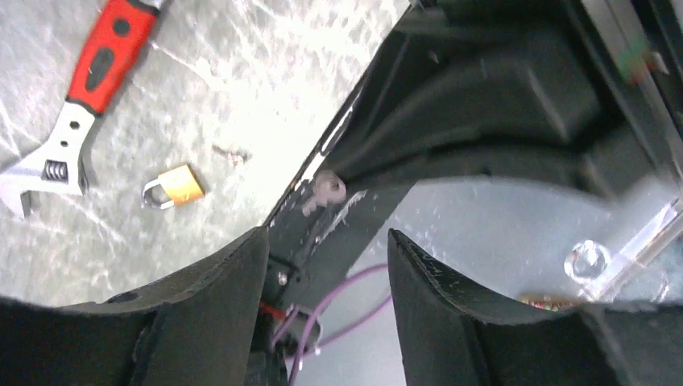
TCP lateral offset to the wrench at (48,170) = 0.259 metres left.
the wrench at (48,170) depth along approach from the jaw tips = 0.130 metres.
